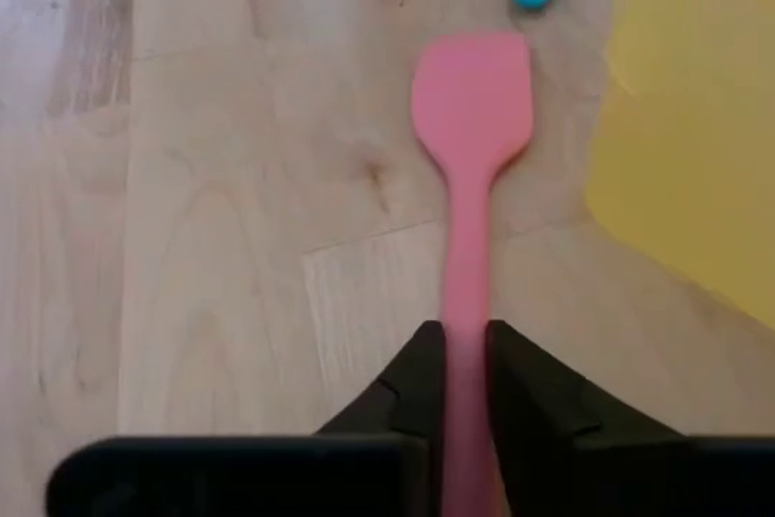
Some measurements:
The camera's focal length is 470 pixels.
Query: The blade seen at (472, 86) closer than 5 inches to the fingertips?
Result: yes
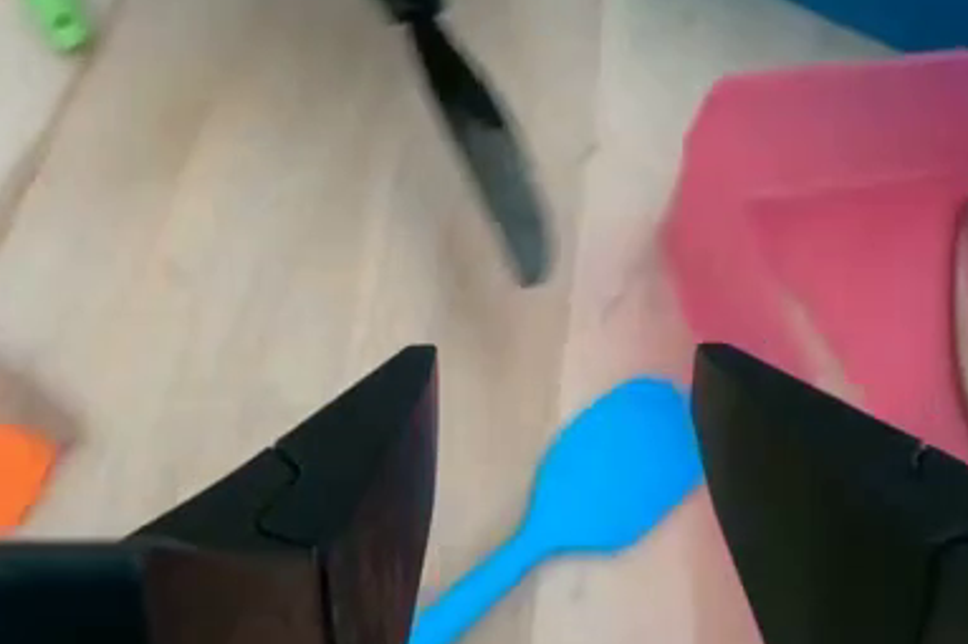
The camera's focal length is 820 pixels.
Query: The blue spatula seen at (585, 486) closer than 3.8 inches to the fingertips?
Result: no
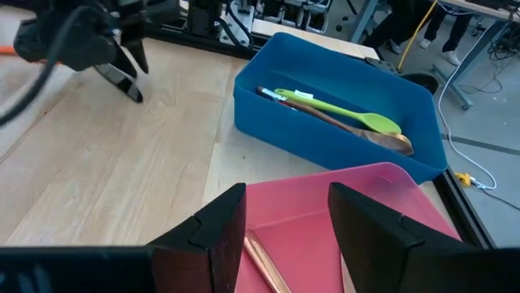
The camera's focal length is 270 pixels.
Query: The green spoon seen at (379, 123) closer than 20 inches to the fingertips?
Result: yes
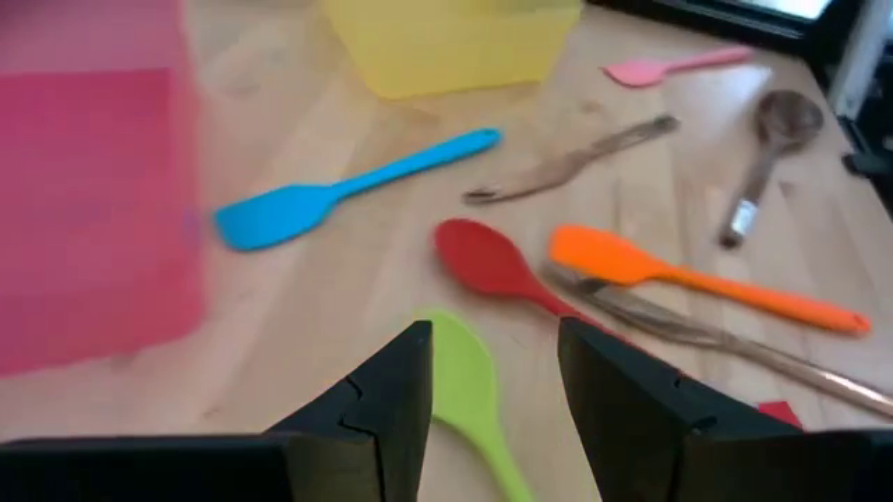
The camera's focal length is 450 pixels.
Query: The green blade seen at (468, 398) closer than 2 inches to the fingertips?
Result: no
